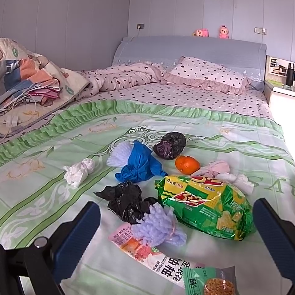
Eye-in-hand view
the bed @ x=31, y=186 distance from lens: 15 inches.
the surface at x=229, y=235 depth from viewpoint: 9 inches.
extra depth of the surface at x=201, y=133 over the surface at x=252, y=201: 13 inches.
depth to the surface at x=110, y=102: 37 inches.
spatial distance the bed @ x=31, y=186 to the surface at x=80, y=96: 37 inches.
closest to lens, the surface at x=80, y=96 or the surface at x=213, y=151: The surface at x=213, y=151.
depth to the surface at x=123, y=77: 62 inches.
